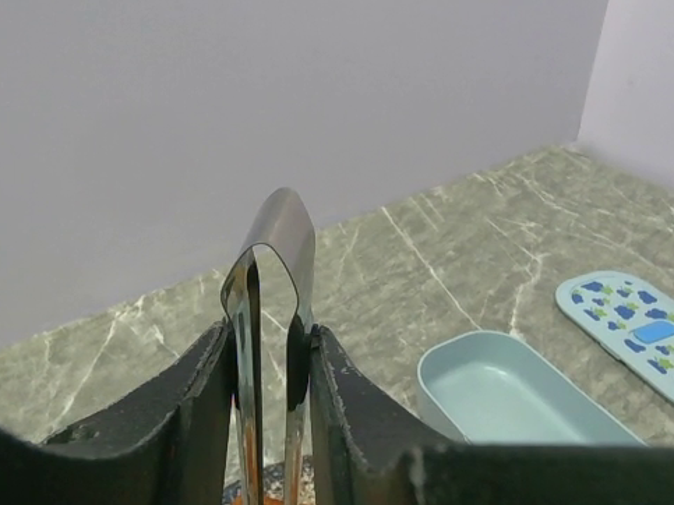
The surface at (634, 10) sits 761 mm from the camera.
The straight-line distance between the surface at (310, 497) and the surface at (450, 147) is 520 mm.
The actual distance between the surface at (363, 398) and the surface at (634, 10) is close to 847 mm.
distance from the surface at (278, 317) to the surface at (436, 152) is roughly 336 mm
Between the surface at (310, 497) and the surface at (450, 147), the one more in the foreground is the surface at (310, 497).
